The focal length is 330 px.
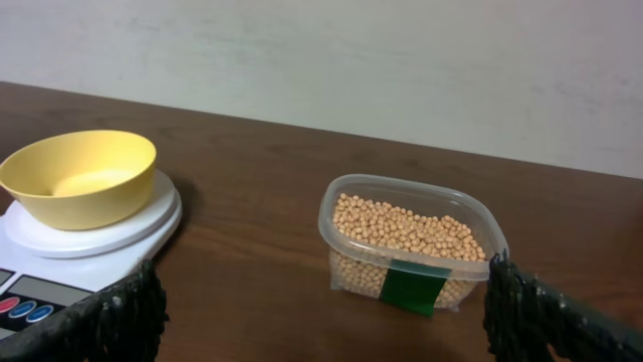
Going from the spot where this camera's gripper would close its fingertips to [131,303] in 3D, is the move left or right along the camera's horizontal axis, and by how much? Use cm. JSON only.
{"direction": "left", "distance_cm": 4.6}

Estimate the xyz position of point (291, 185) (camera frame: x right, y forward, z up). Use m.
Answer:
(-0.036, 0.439, -0.008)

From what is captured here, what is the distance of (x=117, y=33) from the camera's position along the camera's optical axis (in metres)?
0.569

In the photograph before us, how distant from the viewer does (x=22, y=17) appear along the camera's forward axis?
22.69 inches

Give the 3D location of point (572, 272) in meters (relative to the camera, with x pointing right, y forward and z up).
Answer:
(0.268, 0.341, -0.098)

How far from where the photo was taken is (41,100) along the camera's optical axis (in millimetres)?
620

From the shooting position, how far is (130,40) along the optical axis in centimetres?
57.2

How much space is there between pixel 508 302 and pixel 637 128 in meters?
0.679

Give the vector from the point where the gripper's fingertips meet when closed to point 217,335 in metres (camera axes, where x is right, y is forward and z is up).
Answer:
(-0.078, 0.157, -0.086)

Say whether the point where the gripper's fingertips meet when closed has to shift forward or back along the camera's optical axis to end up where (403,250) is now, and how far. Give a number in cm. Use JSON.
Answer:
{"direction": "forward", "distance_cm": 15.3}

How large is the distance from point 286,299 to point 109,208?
165mm

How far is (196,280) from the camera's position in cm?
29.5

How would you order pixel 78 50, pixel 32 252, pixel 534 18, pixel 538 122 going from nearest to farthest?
1. pixel 32 252
2. pixel 534 18
3. pixel 538 122
4. pixel 78 50

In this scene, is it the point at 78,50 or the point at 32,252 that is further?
the point at 78,50

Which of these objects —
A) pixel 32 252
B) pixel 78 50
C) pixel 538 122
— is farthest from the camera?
pixel 78 50

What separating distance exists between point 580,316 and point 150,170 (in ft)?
1.011

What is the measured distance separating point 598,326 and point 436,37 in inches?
20.94

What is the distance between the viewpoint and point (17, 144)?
1.557 feet

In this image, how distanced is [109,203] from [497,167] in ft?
1.772

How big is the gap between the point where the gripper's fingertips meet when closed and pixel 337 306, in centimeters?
20.4

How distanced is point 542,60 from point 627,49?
0.376 feet

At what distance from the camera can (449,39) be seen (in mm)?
508

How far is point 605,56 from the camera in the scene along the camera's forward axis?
1.621 ft

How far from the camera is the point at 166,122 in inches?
22.83

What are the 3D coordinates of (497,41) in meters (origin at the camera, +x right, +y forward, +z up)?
(0.278, 0.502, 0.213)

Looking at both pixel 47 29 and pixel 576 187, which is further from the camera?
pixel 47 29
